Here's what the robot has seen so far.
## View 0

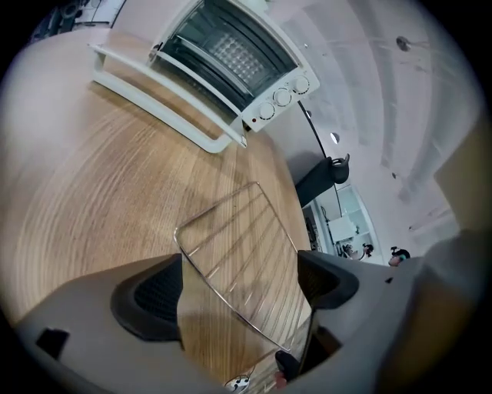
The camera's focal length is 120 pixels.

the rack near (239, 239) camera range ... 16cm
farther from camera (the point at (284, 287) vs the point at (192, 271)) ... the point at (284, 287)
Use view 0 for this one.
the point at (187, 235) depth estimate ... 11cm
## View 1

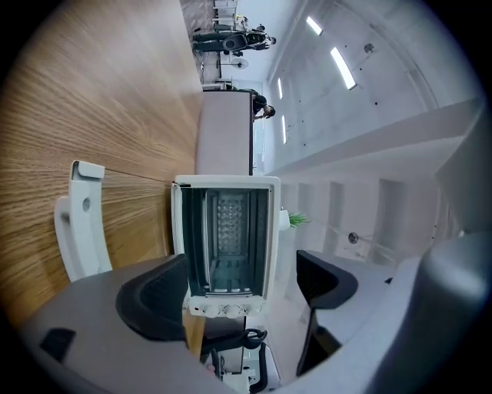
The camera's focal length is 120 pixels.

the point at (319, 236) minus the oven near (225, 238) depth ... 248cm
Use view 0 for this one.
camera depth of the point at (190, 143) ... 15cm
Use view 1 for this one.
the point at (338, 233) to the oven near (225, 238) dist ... 315cm
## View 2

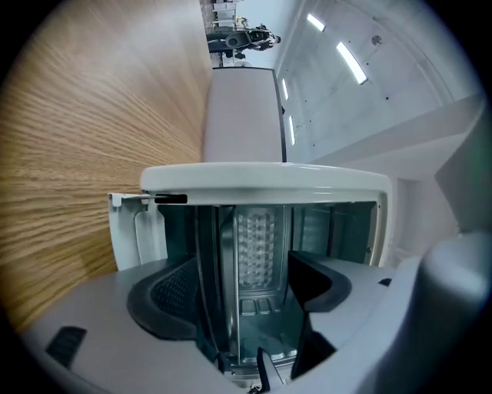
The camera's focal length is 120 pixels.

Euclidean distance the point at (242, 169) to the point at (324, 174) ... 6cm
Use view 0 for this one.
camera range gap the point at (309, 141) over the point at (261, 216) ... 40cm
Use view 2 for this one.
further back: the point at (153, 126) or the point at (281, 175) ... the point at (153, 126)
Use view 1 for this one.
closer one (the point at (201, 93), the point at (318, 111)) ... the point at (201, 93)
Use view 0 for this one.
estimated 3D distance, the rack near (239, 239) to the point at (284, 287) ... 15cm
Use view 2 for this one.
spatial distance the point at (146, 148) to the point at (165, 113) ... 6cm
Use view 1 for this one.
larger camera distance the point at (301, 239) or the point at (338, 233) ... the point at (301, 239)
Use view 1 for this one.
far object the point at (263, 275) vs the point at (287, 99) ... the point at (287, 99)
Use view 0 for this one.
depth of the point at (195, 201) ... 13cm
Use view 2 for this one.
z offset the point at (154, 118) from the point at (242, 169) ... 4cm
